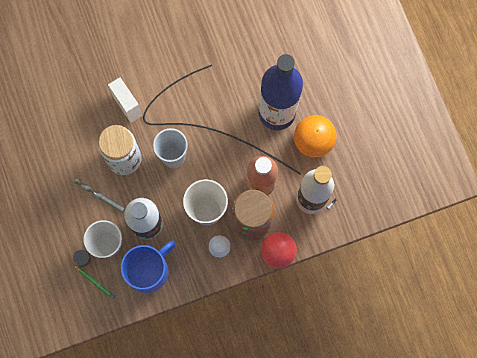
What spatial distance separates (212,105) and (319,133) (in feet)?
0.773

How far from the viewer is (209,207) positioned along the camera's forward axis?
175.9 cm

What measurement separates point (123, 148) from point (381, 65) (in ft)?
1.863

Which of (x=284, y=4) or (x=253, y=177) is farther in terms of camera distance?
(x=284, y=4)

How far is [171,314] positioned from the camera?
2410 mm

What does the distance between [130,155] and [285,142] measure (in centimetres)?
32.6

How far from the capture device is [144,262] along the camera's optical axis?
1735 mm

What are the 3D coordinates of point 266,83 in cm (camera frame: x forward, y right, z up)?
(160.5, 5.1, 17.2)

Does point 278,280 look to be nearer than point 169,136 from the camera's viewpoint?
No

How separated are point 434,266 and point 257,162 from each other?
1000mm

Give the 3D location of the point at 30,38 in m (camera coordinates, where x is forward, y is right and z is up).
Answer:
(1.835, -0.430, 0.290)

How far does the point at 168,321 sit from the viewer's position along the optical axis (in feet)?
7.893

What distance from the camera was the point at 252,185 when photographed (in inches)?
66.54

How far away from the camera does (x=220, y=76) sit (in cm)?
182.1

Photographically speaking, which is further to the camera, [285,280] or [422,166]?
[285,280]

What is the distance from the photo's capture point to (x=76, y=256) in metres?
1.715

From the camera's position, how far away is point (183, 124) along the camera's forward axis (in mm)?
1795
